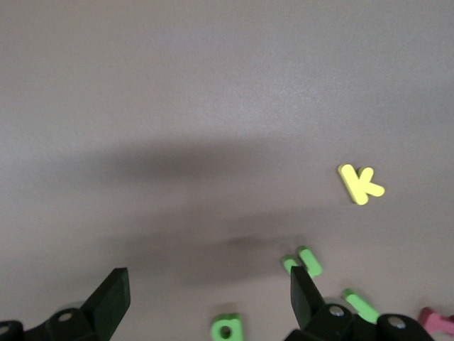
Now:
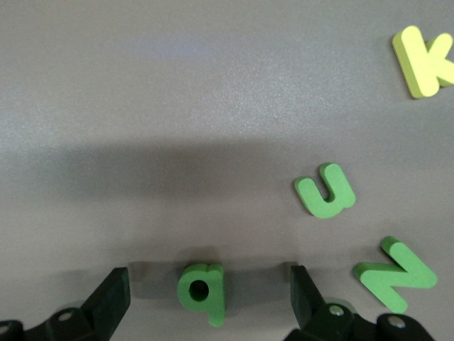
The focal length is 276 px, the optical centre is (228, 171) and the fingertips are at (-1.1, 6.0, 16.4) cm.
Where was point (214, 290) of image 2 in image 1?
[235, 331]
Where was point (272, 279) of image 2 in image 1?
[276, 320]
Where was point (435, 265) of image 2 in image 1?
[377, 305]
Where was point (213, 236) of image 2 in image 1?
[230, 294]
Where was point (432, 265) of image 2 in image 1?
[376, 305]
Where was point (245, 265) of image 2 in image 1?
[255, 313]
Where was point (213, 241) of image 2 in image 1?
[232, 299]
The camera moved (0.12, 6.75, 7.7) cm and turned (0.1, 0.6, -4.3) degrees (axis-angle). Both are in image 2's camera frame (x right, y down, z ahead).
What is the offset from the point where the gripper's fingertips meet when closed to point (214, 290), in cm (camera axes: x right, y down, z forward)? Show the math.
In image 1: (235, 331)
Lens distortion: small
With the camera's turn undone = (235, 331) rotated by (-0.1, -0.6, 4.3) degrees = (220, 332)
Disparity in y = 332 - 290 = 42 px
Pixels from centre = 332 - 171 = 161 px
Depth = (focal length · move down - pixels from centre · move ahead) / disparity = (276 · 6.75 - 161 · 7.7) / 42 = (1863 - 1239.7) / 42 = 623.3 / 42 = 14.8 cm
Right of the camera = (x - centre x) · depth / focal length = (214 - 228) · 14.8 / 276 = -0.8 cm
Down from the camera = (y - centre y) · depth / focal length = (290 - 171) · 14.8 / 276 = 6.4 cm
Offset = (right, down, depth) - fingertips = (-0.8, 6.4, 14.8) - (-1.1, 6.0, 16.4) = (0.3, 0.4, -1.6) cm
Would closing now pinch that exact spot? yes
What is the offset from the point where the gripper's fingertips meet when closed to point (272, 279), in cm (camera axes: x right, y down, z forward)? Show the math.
In image 1: (276, 320)
Lens distortion: small
With the camera's turn undone = (276, 320) rotated by (-0.1, -0.6, 4.3) degrees = (262, 323)
Disparity in y = 323 - 279 = 44 px
Pixels from centre = 323 - 171 = 152 px
Depth = (focal length · move down - pixels from centre · move ahead) / disparity = (276 · 6.75 - 152 · 7.7) / 44 = (1863 - 1170.4) / 44 = 692.6 / 44 = 15.7 cm
Right of the camera = (x - centre x) · depth / focal length = (272 - 228) · 15.7 / 276 = 2.5 cm
Down from the camera = (y - centre y) · depth / focal length = (279 - 171) · 15.7 / 276 = 6.1 cm
Offset = (right, down, depth) - fingertips = (2.5, 6.1, 15.7) - (-1.1, 6.0, 16.4) = (3.6, 0.1, -0.7) cm
Would closing now pinch that exact spot? maybe
